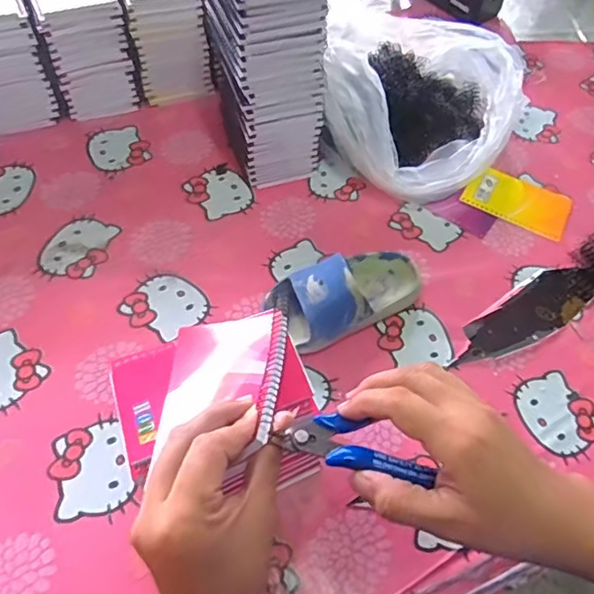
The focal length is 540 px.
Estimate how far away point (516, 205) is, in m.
0.68
